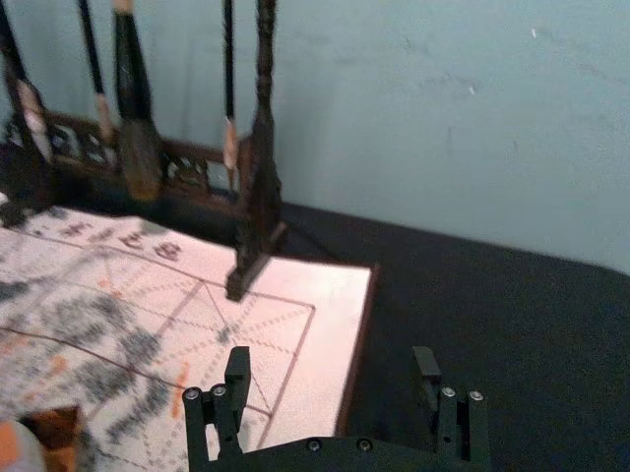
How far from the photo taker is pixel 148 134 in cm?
30.1

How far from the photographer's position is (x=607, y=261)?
0.390 meters

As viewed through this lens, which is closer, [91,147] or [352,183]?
[91,147]

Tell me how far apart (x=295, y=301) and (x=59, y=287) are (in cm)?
19.0

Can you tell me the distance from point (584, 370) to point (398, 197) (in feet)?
0.738

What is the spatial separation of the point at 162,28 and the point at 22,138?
0.581 feet

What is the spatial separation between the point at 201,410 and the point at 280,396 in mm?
124

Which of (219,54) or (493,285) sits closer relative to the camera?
(493,285)

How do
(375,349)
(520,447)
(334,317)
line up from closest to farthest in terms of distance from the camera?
(520,447) → (375,349) → (334,317)

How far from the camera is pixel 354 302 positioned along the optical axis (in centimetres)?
31.9

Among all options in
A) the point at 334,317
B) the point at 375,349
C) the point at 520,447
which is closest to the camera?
the point at 520,447

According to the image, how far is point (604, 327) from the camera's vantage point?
315 mm

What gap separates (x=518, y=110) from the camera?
1.144ft

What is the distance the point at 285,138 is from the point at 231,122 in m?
0.149

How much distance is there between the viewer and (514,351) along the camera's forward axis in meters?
0.289

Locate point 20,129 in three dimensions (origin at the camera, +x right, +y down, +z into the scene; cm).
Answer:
(-27.4, -10.0, 36.0)

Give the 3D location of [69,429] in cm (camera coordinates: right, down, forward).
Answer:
(-12.1, 9.7, 19.2)

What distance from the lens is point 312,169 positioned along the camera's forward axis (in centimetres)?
43.3

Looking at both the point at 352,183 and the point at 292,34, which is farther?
the point at 352,183

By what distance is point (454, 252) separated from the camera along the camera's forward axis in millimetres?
388

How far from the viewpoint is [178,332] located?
0.932 feet

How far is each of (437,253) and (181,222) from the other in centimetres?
26.3

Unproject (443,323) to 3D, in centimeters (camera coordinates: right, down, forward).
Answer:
(10.5, 7.0, 30.9)
